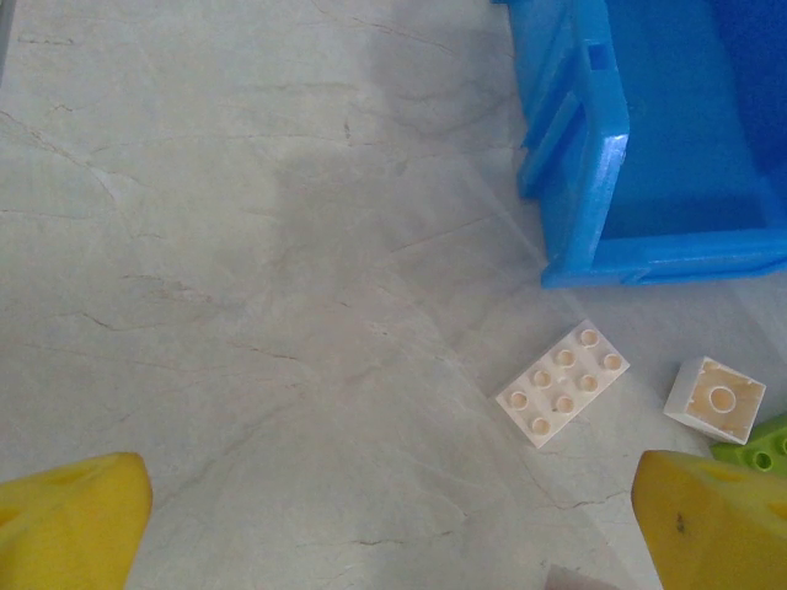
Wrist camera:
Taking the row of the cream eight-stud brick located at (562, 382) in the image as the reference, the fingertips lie below it.
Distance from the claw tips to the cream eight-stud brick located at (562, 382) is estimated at 0.170 m.
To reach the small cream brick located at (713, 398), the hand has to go right.
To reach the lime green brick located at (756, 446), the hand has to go right.
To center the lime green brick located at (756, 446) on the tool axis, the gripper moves 0.178 m right and 0.094 m down.
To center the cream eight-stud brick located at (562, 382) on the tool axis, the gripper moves 0.087 m right and 0.071 m down.
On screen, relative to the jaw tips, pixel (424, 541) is lower.
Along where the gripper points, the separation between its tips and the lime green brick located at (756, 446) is 0.107 m.
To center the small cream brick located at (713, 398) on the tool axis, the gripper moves 0.160 m right and 0.075 m down.
